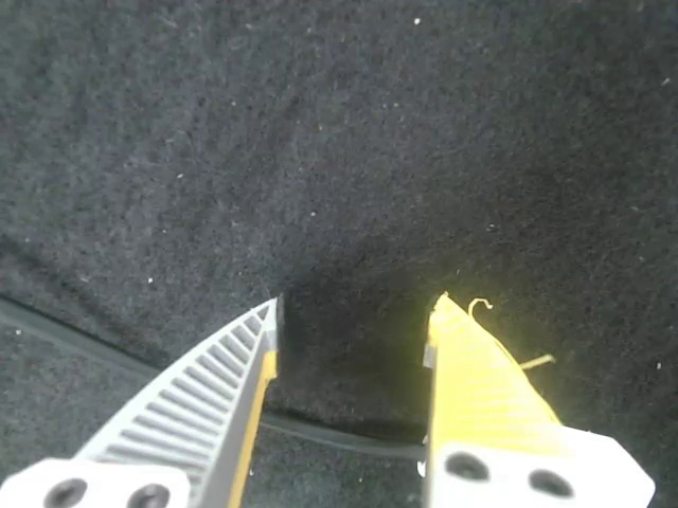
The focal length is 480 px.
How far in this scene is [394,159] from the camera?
0.379 ft

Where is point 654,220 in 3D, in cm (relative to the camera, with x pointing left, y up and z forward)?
(-8.4, 0.7, 12.4)

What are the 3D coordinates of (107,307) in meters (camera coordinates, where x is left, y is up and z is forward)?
(0.055, -0.015, 0.122)

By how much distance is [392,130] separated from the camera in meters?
0.114

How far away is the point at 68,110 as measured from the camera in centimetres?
10.9

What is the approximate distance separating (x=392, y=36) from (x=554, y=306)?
0.264ft

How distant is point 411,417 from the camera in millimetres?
135

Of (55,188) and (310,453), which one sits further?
(310,453)

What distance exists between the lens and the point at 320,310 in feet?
0.411

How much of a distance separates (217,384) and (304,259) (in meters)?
0.042

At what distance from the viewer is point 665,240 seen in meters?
0.125

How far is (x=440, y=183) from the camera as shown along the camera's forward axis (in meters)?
0.118

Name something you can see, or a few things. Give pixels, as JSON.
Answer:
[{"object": "thin black cable", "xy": [339, 434]}]

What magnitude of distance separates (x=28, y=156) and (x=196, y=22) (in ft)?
0.162

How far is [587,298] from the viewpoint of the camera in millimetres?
129
